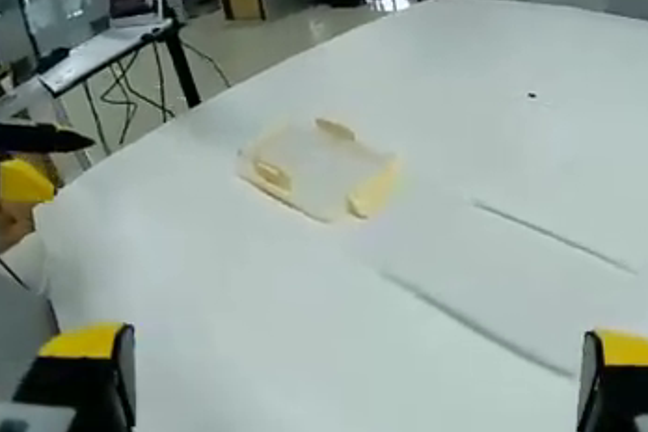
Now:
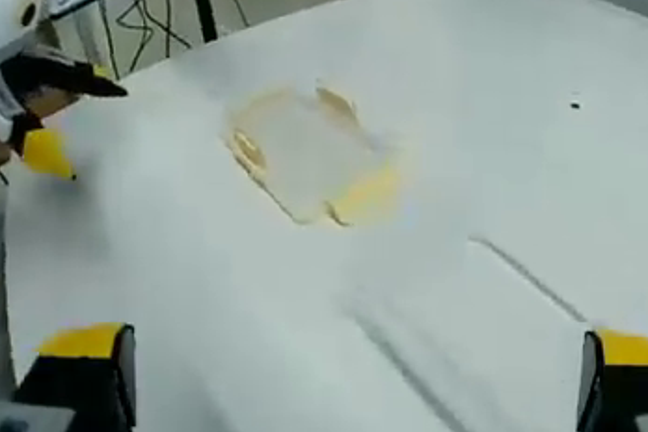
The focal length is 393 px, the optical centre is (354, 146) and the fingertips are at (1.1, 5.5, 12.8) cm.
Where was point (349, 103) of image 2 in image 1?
[346, 127]
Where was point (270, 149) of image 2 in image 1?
[287, 174]
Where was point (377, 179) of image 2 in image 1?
[382, 179]
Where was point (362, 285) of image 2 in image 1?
[389, 256]
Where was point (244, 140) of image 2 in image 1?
[267, 168]
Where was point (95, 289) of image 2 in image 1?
[140, 307]
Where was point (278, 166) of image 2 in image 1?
[297, 185]
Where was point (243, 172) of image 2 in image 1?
[263, 195]
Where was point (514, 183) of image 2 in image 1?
[499, 162]
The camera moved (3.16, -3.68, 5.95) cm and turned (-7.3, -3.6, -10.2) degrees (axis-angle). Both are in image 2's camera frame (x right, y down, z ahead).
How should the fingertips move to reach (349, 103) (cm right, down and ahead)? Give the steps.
Match in image 1: (346, 127)
Lens distortion: small
With the camera's turn undone = (346, 127) rotated by (7.3, 3.6, 10.2) degrees = (379, 78)
Parallax in x = 379 - 349 = 30 px
Pixels from centre = 379 - 354 = 25 px
Depth = (focal length · move right - pixels from centre · move ahead) / parallax = (393 · 3.16 - 25 · 5.95) / 30 = (1241.88 - 148.75) / 30 = 1093.13 / 30 = 36.4 cm
Right of the camera = (x - centre x) · depth / focal length = (349 - 354) · 36.4 / 393 = -0.5 cm
Down from the camera = (y - centre y) · depth / focal length = (103 - 146) · 36.4 / 393 = -4.0 cm
Offset = (right, down, depth) - fingertips = (-0.5, -4.0, 36.4) - (1.1, 5.5, 12.8) = (-1.6, -9.5, 23.6) cm
Between the fingers? no
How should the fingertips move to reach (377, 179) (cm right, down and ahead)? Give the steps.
Match in image 1: (382, 179)
Lens distortion: small
With the camera's turn undone = (382, 179) rotated by (7.3, 3.6, 10.2) degrees = (405, 136)
Parallax in y = 136 - 179 = -43 px
Pixels from centre = 136 - 146 = -10 px
Depth = (focal length · move down - pixels from centre · move ahead) / parallax = (393 · (-3.68) - (-10) · 5.95) / (-43) = (-1446.24 - (-59.5)) / (-43) = -1386.74 / (-43) = 32.2 cm
Right of the camera = (x - centre x) · depth / focal length = (377 - 354) · 32.2 / 393 = 1.9 cm
Down from the camera = (y - centre y) · depth / focal length = (179 - 146) · 32.2 / 393 = 2.7 cm
Offset = (right, down, depth) - fingertips = (1.9, 2.7, 32.2) - (1.1, 5.5, 12.8) = (0.8, -2.8, 19.4) cm
Between the fingers? no
